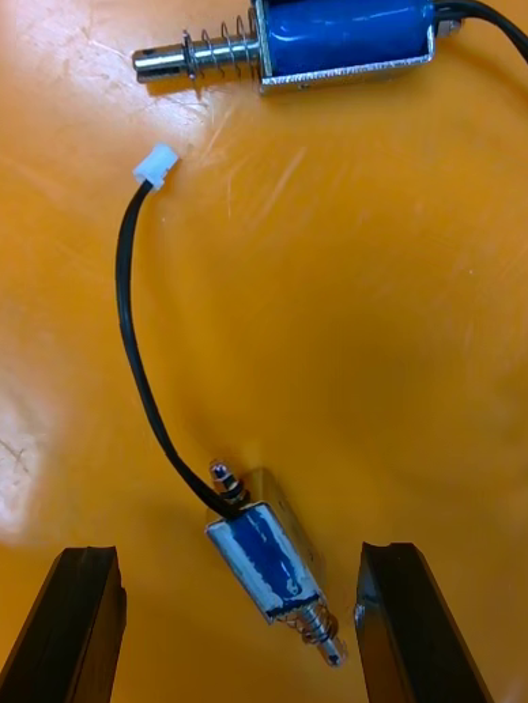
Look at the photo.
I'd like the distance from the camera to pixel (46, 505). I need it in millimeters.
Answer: Maybe 129 mm.
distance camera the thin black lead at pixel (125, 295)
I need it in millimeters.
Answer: Somewhere near 110 mm.
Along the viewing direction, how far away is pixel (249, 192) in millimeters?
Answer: The camera is 107 mm from pixel (249, 192).
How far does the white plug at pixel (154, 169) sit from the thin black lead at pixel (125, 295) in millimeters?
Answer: The distance is about 26 mm.
